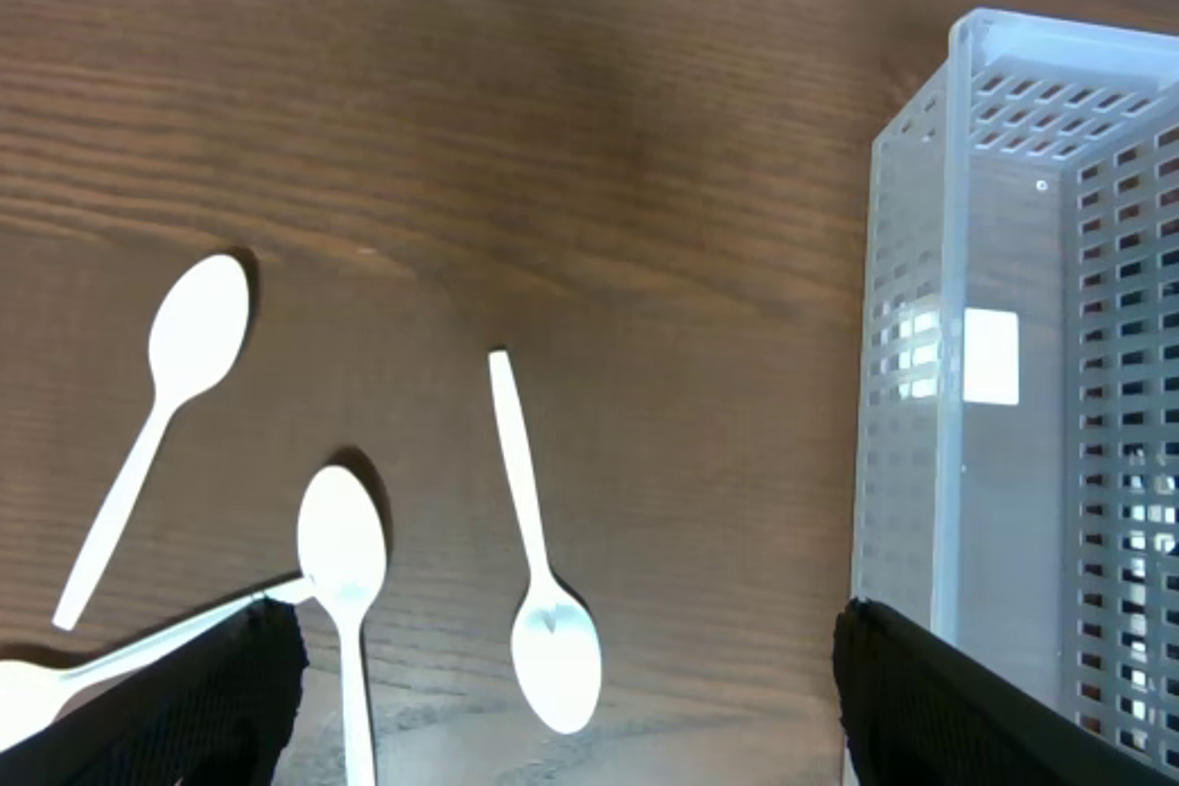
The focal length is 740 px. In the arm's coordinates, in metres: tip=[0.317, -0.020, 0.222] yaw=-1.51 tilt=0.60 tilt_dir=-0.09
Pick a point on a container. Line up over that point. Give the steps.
Container: pixel (1064, 439)
Where the gripper would land: (501, 530)
Error right in the image ≈ 0.270 m
Error up in the image ≈ 0.043 m
Image right, in the arm's axes = (cos(yaw), sin(yaw)) = (cos(-1.51), sin(-1.51)) = (0.061, -0.998)
Image up, in the arm's axes = (-sin(yaw), cos(yaw)) = (0.998, 0.061)
Move = error right · image right + error up · image up = 0.270 · (0.061, -0.998) + 0.043 · (0.998, 0.061) = (0.059, -0.267) m
Target = tip + move = (0.317, -0.020) + (0.059, -0.267) = (0.376, -0.287) m
Distance to move = √(0.059² + (-0.267)²) = 0.273 m
Lined up already (within 0.02 m)? 0.273 ≥ 0.02, so no
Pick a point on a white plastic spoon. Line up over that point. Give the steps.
White plastic spoon: pixel (5, 696)
Where the gripper would land: (501, 530)
Error right in the image ≈ -0.202 m
Error up in the image ≈ -0.069 m
Image right, in the arm's axes = (cos(yaw), sin(yaw)) = (cos(-1.51), sin(-1.51)) = (0.061, -0.998)
Image up, in the arm's axes = (-sin(yaw), cos(yaw)) = (0.998, 0.061)
Move = error right · image right + error up · image up = -0.202 · (0.061, -0.998) + (-0.069) · (0.998, 0.061) = (-0.081, 0.197) m
Target = tip + move = (0.317, -0.020) + (-0.081, 0.197) = (0.236, 0.177) m
Distance to move = √((-0.081)² + 0.197²) = 0.213 m
Lined up already (within 0.02 m)? 0.213 ≥ 0.02, so no
